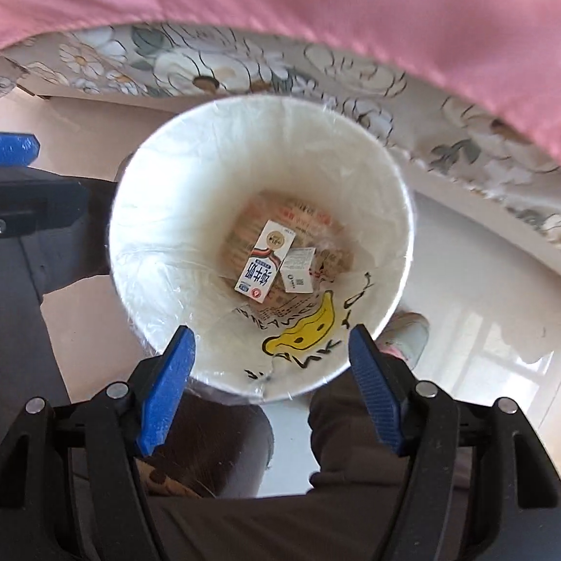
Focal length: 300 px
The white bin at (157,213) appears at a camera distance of 29.5 centimeters.
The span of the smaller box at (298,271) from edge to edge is 4.4 centimeters.
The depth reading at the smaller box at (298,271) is 42.8 centimeters.
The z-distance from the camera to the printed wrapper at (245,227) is 46.4 centimeters.
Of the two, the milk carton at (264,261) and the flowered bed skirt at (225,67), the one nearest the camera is the flowered bed skirt.
